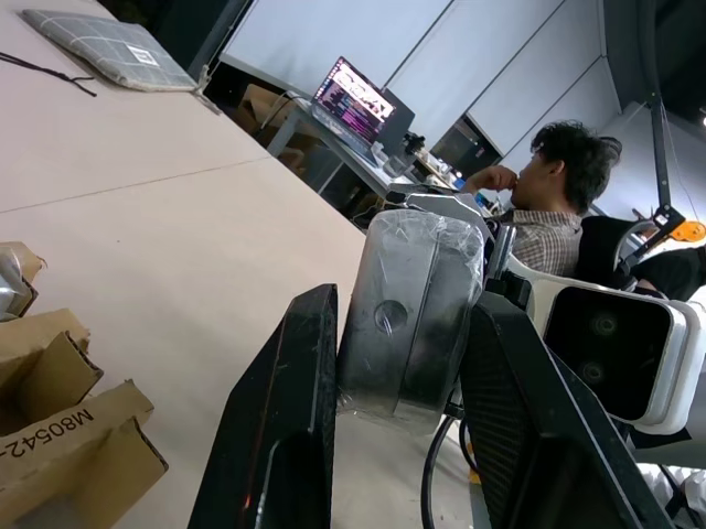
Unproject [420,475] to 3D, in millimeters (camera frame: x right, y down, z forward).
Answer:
(51, 160, 331)

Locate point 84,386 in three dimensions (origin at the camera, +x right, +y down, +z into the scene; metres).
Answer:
(-0.103, 0.046, 0.166)

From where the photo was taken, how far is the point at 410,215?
0.302ft

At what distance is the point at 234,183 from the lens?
519 millimetres

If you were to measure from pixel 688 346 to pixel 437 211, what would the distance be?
0.289 ft

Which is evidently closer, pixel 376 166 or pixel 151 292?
pixel 151 292

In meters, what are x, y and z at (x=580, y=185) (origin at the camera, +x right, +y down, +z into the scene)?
(0.527, -0.186, 1.007)

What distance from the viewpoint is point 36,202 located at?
27.7 cm

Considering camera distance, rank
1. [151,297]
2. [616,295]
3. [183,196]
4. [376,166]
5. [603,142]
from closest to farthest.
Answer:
[616,295], [151,297], [183,196], [603,142], [376,166]

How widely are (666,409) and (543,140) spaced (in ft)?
3.452

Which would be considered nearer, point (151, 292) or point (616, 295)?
point (616, 295)

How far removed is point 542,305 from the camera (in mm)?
171

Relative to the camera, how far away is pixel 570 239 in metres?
0.968

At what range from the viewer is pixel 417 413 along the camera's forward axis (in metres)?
0.086

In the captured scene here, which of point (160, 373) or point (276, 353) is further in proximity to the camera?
point (160, 373)

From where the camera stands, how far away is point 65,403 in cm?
16.9

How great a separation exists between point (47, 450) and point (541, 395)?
159mm

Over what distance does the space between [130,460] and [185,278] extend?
0.593ft

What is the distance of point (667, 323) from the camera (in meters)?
0.137

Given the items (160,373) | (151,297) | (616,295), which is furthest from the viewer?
(151,297)

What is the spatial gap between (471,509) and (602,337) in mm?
254

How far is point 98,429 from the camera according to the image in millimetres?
160

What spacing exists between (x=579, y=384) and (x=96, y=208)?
0.334 m
